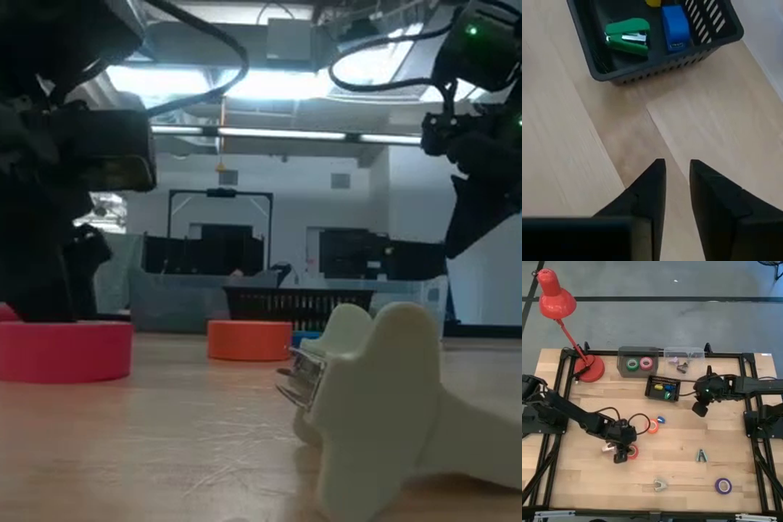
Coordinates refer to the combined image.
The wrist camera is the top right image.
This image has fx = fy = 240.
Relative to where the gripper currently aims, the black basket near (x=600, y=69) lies five centimetres left and four centimetres up.
